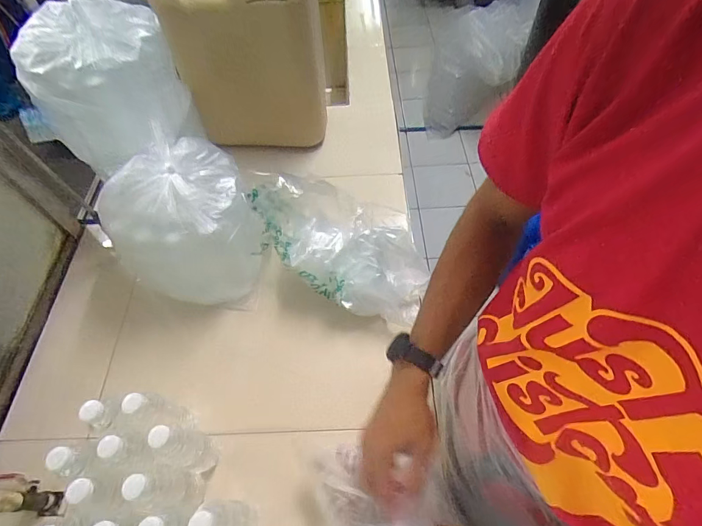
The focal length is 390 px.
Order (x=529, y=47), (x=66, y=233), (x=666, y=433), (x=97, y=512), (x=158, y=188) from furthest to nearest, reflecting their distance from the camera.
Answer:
(x=529, y=47)
(x=66, y=233)
(x=158, y=188)
(x=97, y=512)
(x=666, y=433)

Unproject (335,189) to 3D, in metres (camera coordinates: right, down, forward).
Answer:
(-0.031, -0.144, 0.772)

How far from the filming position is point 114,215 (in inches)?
25.98

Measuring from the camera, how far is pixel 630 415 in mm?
247

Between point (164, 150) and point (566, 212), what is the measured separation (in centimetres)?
67.4

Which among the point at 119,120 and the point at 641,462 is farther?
the point at 119,120

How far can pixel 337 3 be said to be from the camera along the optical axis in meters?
1.636

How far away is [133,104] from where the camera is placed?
692 millimetres

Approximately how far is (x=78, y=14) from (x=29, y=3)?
0.460 m

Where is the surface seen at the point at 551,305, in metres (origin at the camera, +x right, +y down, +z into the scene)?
(0.141, 0.030, 0.273)

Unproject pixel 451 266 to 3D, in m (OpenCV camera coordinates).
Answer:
(0.125, 0.005, 0.479)

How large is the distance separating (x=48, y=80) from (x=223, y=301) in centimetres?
46.6

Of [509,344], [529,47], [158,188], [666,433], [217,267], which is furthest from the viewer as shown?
[529,47]

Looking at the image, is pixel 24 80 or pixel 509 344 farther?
pixel 24 80

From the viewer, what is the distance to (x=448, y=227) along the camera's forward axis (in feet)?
6.401

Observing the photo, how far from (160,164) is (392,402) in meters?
0.548

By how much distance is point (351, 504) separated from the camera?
0.489 m

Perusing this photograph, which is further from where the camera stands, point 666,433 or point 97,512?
point 97,512

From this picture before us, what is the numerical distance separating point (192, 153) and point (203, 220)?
0.127m

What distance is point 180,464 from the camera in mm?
545

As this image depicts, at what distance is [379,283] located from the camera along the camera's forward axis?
27.93 inches

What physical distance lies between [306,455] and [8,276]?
656 millimetres

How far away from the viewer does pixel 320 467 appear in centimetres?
54.9
